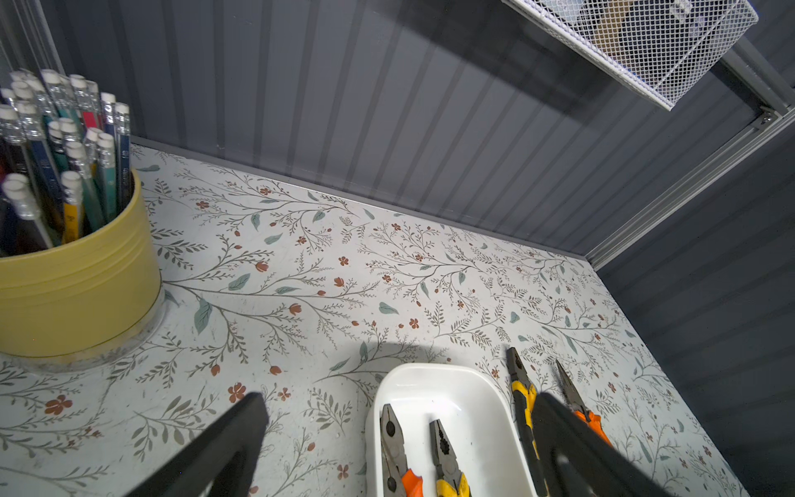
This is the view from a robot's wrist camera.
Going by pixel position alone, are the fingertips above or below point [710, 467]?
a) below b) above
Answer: b
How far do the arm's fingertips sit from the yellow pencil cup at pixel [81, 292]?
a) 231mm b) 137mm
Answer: a
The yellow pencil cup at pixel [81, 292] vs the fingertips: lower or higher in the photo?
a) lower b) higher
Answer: b
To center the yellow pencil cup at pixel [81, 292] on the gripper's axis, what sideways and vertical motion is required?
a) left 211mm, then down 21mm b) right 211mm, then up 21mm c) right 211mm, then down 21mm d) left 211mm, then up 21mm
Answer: a
